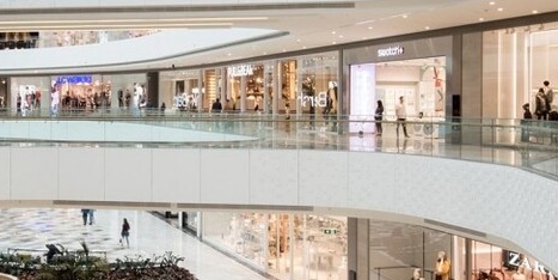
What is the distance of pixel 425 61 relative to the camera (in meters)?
24.8

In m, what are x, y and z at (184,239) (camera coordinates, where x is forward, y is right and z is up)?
(36.26, -4.09, -4.32)

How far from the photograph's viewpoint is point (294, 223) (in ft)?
91.2

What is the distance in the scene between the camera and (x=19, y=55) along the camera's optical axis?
1943 inches

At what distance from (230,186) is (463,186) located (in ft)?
17.9

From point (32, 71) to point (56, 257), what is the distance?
83.9ft

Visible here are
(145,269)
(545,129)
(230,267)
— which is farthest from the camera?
(230,267)

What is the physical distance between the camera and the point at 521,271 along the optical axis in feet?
66.7

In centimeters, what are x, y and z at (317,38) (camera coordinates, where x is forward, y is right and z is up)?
(2737, 120, 324)

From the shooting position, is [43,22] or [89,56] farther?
[89,56]

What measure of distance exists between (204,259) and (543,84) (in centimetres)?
1582

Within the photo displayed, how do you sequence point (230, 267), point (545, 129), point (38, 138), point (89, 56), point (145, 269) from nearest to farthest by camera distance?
point (545, 129), point (38, 138), point (145, 269), point (230, 267), point (89, 56)

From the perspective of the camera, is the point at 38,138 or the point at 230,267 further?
the point at 230,267

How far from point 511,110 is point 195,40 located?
14428 millimetres

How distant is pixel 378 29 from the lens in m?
24.0

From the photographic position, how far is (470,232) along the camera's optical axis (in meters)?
16.3

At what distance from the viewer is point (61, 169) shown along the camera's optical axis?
1929cm

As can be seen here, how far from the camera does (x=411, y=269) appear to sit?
22.5m

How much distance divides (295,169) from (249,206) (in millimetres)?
1404

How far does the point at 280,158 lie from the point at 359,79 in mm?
10050

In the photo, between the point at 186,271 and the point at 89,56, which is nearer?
the point at 186,271

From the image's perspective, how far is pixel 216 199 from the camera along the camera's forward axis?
62.9ft

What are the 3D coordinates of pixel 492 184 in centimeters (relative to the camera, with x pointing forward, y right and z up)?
(1490, 363, -77)
